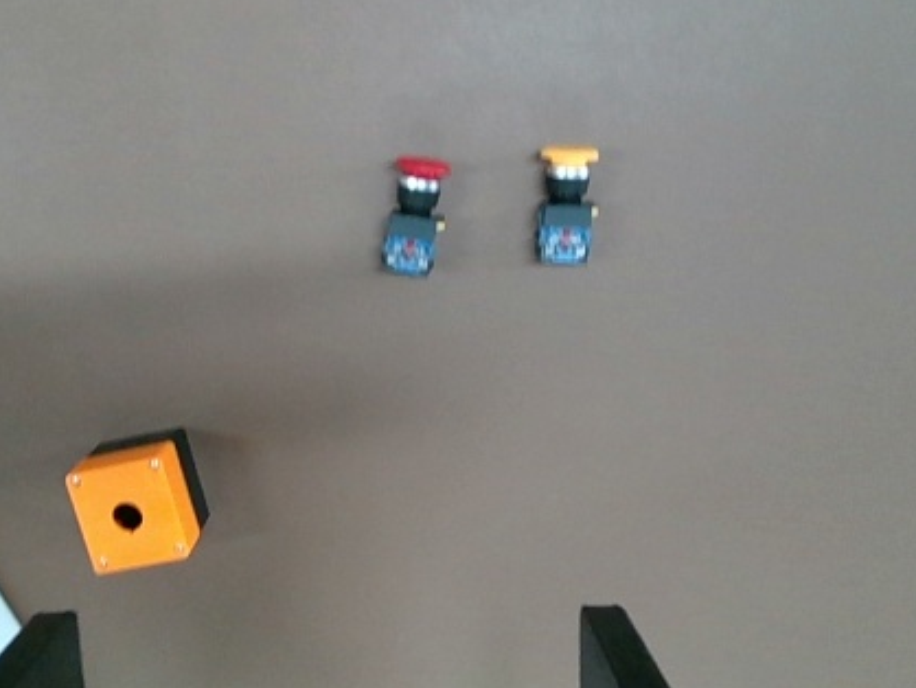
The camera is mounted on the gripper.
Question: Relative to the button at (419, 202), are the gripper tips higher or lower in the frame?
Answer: In the frame, the gripper tips appear lower than the button at (419, 202).

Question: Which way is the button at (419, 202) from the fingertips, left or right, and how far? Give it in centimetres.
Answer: 3.7 cm right.

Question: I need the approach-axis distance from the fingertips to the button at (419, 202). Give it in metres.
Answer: 0.426 m or so.

